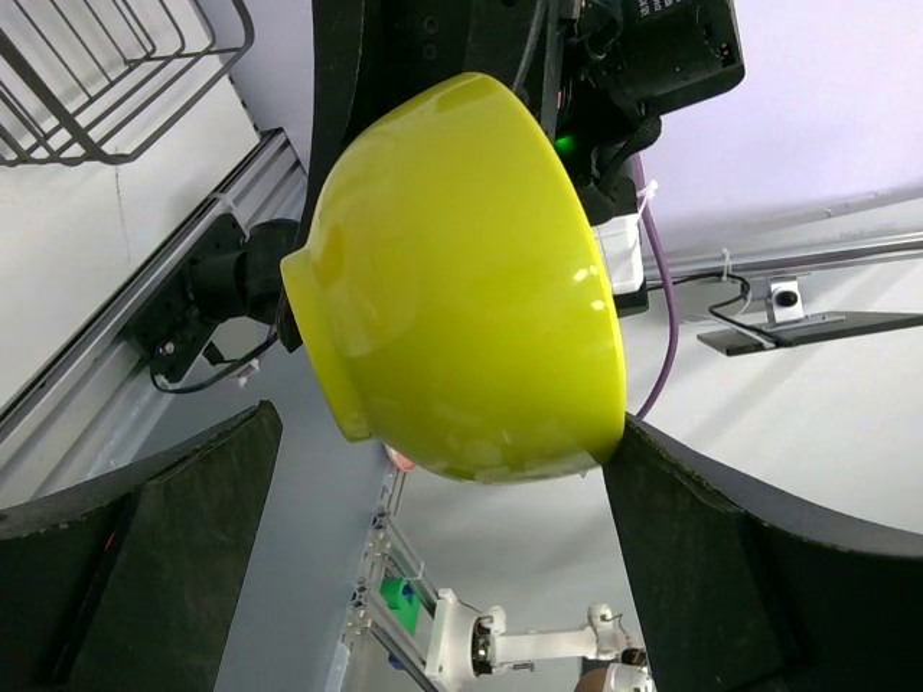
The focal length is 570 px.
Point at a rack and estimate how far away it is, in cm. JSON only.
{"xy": [101, 75], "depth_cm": 47.6}
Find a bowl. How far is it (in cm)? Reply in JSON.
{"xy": [447, 284], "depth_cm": 10.8}
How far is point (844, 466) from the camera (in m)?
1.090
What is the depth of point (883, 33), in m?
0.605
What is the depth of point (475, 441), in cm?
12.0
